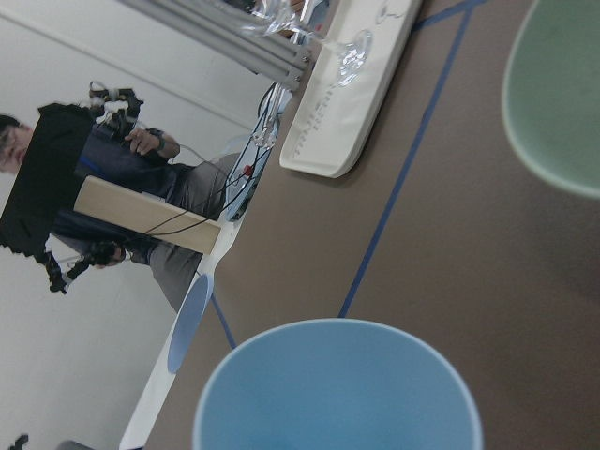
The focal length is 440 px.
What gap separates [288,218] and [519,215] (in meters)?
0.348

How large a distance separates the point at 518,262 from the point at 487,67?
0.196 meters

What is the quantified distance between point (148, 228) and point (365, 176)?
2.117 ft

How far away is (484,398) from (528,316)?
0.048 m

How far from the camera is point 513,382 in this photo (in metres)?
0.213

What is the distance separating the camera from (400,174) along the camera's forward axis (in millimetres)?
395

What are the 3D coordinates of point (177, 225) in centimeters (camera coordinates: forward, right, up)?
(96.9, -27.3, 0.5)

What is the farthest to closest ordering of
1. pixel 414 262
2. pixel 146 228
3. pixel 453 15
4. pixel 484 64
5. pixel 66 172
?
pixel 146 228, pixel 66 172, pixel 453 15, pixel 484 64, pixel 414 262

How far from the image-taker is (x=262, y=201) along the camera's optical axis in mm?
714

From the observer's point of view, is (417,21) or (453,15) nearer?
(453,15)

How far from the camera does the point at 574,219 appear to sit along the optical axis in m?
0.230

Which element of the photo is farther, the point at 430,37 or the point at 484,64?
the point at 430,37

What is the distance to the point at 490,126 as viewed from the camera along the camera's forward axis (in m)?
0.325

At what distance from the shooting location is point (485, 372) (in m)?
0.229

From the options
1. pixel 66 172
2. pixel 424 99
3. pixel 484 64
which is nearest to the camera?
pixel 484 64

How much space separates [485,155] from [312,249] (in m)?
0.211

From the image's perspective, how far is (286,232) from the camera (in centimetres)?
55.7

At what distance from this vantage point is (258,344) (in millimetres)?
171

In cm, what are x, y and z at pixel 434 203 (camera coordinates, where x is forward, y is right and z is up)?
(33.5, 10.3, 1.8)

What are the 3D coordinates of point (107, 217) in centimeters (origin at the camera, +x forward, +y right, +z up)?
(93.0, -41.2, 2.2)

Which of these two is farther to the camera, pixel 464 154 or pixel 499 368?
pixel 464 154

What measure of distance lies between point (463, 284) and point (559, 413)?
0.313ft

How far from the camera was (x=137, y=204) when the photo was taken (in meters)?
0.939
